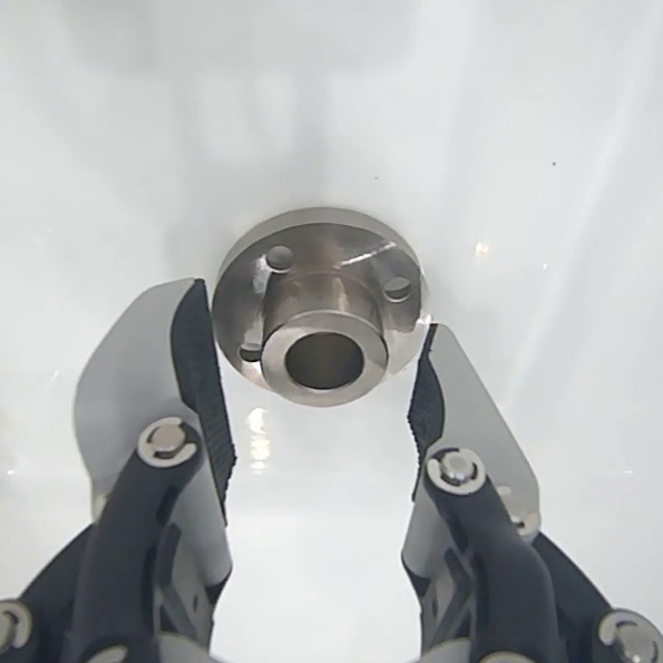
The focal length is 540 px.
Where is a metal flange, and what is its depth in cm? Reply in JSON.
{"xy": [317, 305], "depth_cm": 11.8}
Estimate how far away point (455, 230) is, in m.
0.13
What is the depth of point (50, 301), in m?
0.14
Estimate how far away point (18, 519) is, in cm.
20.1
